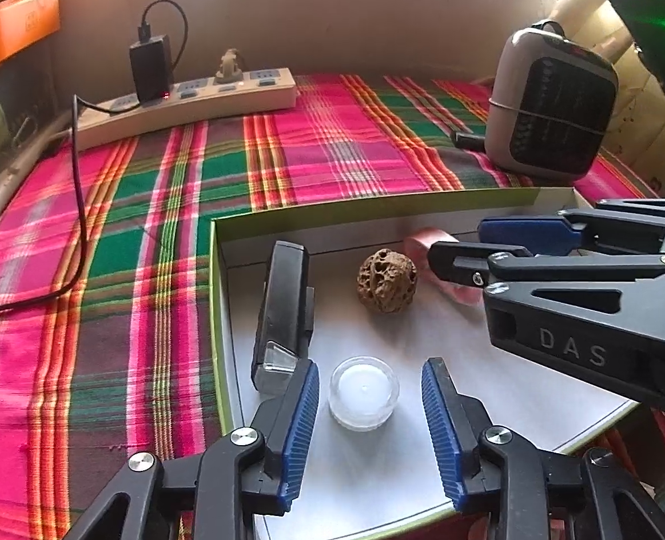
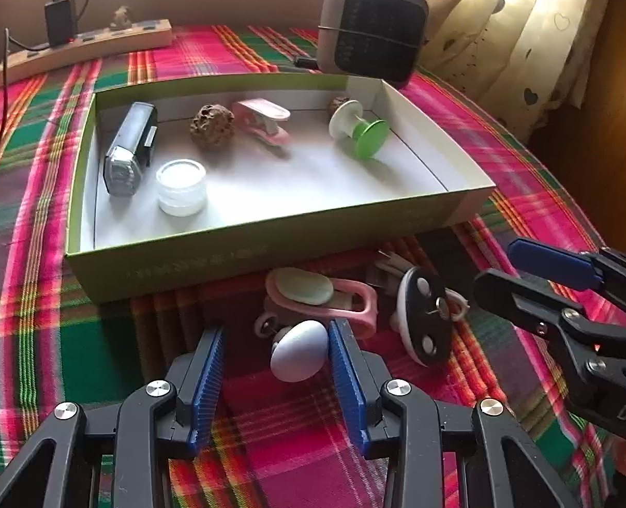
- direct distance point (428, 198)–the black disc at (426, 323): 0.06 m.
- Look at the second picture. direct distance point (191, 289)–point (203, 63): 0.28 m.
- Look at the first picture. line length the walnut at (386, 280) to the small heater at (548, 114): 0.21 m.
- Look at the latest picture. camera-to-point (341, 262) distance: 0.16 m.
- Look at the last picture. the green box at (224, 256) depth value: 0.12 m.
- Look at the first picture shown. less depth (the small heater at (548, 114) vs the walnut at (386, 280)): The walnut.
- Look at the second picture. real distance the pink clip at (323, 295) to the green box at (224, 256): 0.04 m.
